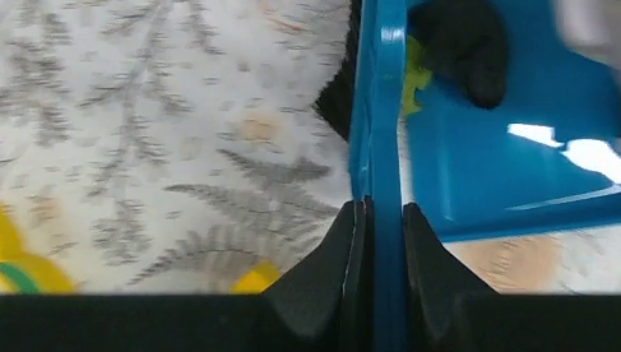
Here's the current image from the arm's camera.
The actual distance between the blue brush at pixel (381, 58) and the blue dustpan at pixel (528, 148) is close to 140 mm.
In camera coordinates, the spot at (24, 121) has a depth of 256 mm.
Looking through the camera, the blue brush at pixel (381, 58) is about 114 mm away.
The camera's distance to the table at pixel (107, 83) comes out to 252 mm.
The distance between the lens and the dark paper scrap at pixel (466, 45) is 218 mm.
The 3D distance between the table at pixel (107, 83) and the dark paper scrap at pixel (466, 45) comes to 156 mm.
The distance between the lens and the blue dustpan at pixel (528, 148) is 228 mm.
